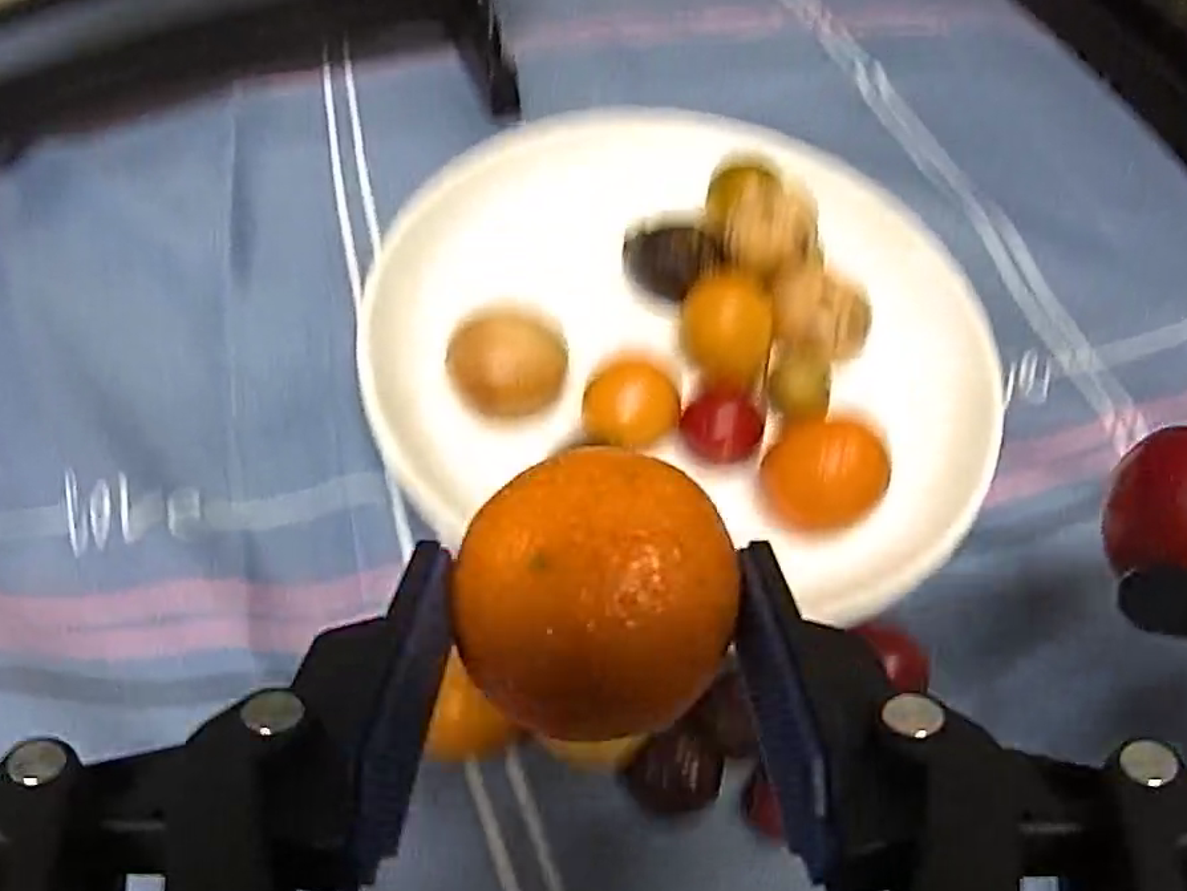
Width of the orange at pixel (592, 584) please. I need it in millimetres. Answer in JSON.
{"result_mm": 40}
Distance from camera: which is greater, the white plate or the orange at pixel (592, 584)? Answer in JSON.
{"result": "white plate"}
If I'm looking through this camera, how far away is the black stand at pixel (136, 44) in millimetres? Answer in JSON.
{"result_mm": 382}
